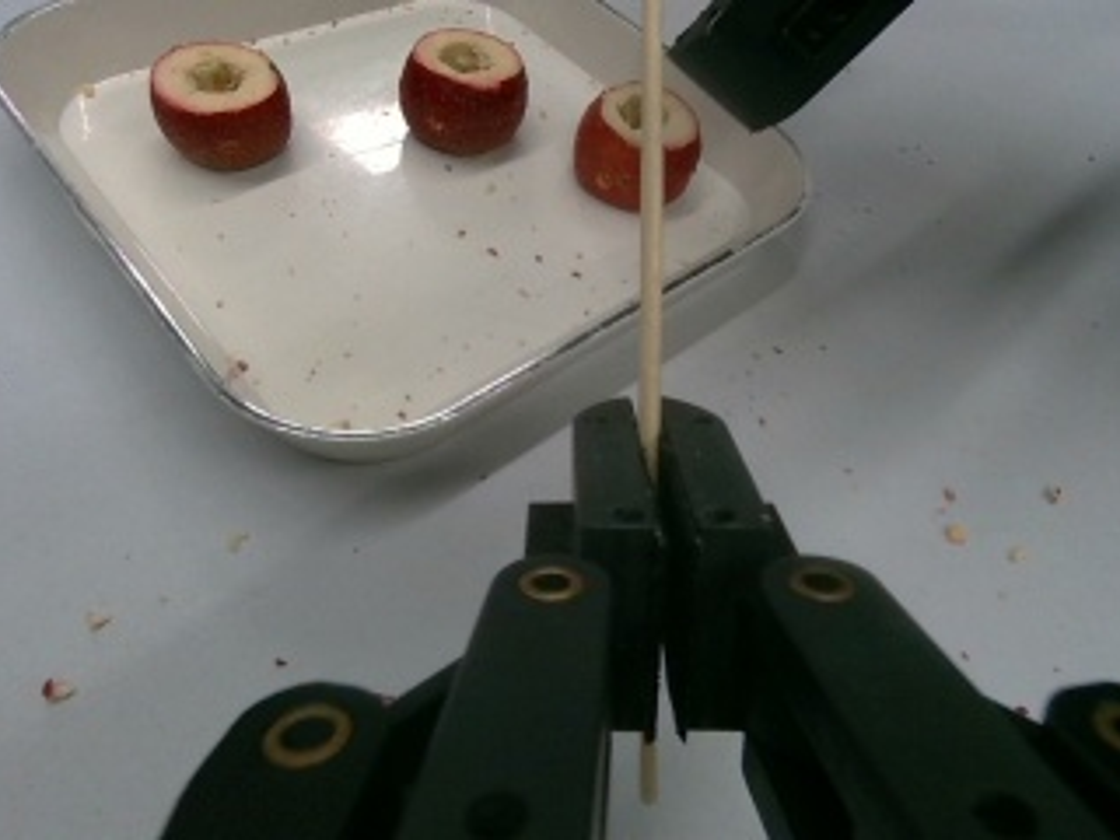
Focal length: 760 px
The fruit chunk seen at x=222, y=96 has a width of 2.8 centimetres.
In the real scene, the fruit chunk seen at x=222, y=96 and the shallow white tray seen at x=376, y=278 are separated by 5.2 centimetres, point to point.
